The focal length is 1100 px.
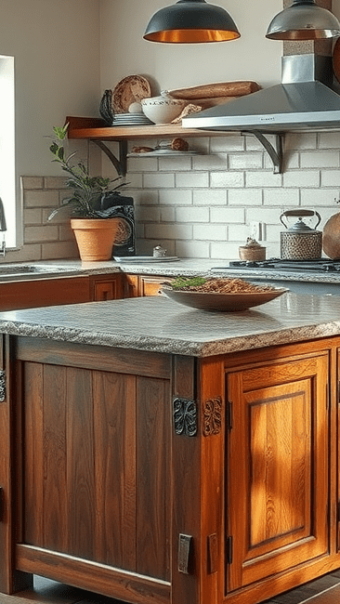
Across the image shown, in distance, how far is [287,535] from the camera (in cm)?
333

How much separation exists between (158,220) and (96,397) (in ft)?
10.9

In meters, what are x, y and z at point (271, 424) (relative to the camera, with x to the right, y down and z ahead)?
(0.30, 0.36, 3.24)

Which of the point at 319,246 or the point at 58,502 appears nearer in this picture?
the point at 58,502

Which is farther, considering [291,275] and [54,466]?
[291,275]

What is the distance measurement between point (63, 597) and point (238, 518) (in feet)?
2.34

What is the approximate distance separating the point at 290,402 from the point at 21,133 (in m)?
3.36

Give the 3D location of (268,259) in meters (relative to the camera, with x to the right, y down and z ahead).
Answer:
(0.51, -0.22, 5.73)

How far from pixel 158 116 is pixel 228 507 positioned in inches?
133

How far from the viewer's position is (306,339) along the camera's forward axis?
3286 millimetres

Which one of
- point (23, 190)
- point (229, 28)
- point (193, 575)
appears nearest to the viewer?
point (193, 575)

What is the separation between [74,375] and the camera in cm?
334

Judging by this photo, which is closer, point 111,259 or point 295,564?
point 295,564

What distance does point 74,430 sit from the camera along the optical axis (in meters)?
3.34

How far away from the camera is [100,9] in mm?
6647

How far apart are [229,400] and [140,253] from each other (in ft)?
11.7

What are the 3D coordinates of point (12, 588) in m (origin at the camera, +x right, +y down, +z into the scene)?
(-0.50, 0.91, 3.53)

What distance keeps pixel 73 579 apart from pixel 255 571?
0.57m

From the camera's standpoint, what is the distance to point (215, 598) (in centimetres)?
305

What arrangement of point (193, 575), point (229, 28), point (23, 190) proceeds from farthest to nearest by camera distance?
point (23, 190), point (229, 28), point (193, 575)

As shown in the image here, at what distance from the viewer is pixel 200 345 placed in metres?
2.89

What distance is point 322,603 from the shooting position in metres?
3.41

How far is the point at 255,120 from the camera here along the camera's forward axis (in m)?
5.26
